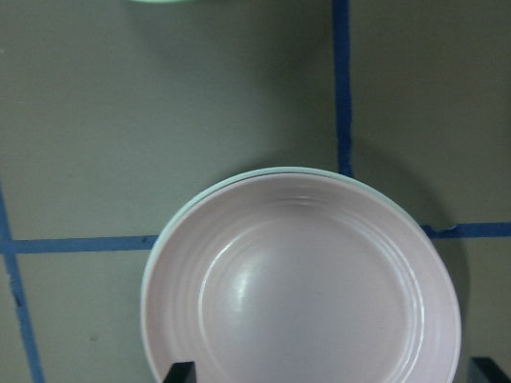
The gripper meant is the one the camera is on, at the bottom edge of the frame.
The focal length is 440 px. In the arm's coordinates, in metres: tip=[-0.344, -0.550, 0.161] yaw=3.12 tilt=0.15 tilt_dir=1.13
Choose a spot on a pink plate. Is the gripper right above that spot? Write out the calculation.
Pink plate: at (305, 294)
Spot straight below the gripper: (325, 238)
Offset right in the image ≈ -0.014 m
Offset up in the image ≈ -0.044 m
Image right, in the arm's axes = (cos(yaw), sin(yaw)) = (cos(3.12), sin(3.12)) = (-1.000, 0.022)
Image up, in the arm's axes = (-sin(yaw), cos(yaw)) = (-0.022, -1.000)
Move = offset right · image right + offset up · image up = -0.014 · (-1.000, 0.022) + (-0.044) · (-0.022, -1.000) = (0.015, 0.044) m
New position = tip + move = (-0.344, -0.550) + (0.015, 0.044) = (-0.329, -0.506) m
Length of the move = √(0.015² + 0.044²) = 0.046 m
Lined up (within 0.02 m)? 0.046 ≥ 0.02, so no
